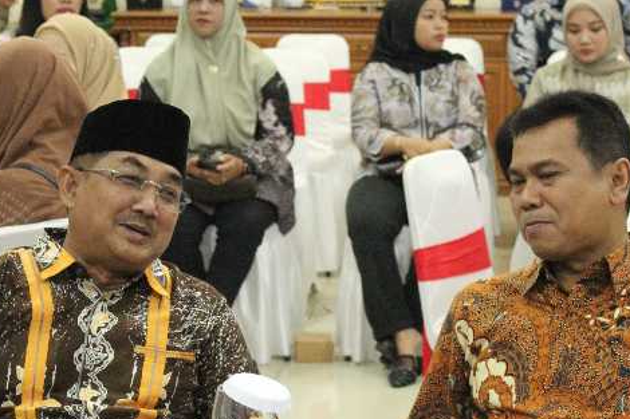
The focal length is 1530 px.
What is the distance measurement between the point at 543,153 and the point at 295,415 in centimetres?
275

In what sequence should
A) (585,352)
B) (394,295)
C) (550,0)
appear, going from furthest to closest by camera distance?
(550,0), (394,295), (585,352)

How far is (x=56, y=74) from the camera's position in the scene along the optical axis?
345 cm

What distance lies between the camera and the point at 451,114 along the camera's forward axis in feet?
19.3

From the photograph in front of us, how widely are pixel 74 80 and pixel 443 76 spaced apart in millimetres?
2614

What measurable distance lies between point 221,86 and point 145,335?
3.35 m

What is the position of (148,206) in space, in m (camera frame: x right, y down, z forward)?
(-0.26, 0.00, 2.42)

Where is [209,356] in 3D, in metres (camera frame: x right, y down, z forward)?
(-0.17, 0.23, 2.42)

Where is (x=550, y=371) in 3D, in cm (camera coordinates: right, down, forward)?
(34, 24, 223)

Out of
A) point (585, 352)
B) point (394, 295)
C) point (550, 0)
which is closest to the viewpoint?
point (585, 352)

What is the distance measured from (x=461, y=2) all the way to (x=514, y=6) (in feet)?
1.33

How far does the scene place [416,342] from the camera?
17.9 ft

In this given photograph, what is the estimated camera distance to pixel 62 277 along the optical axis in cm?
242

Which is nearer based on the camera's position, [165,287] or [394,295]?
[165,287]

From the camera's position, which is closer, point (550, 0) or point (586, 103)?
point (586, 103)

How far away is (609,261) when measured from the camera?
89.4 inches

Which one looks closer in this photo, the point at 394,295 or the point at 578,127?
the point at 578,127

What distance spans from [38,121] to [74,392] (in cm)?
116

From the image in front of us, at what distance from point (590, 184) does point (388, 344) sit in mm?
3214

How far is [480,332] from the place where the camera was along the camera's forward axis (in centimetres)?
231

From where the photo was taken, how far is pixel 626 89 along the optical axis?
589 centimetres

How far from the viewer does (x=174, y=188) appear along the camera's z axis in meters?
2.48

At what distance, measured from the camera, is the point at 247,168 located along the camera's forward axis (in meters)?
5.52
